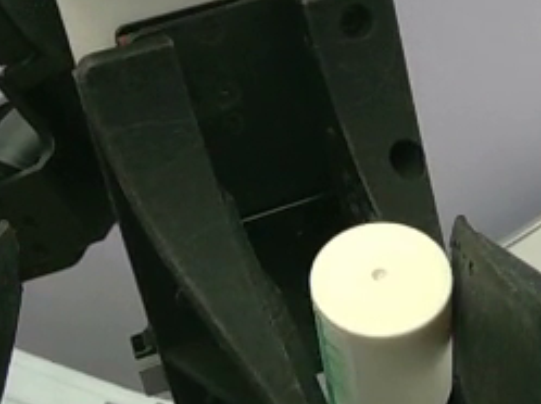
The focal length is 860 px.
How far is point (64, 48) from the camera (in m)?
0.264
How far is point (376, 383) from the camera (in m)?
0.138
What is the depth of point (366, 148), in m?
0.186
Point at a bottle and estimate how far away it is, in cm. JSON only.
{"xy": [383, 276], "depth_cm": 13.7}
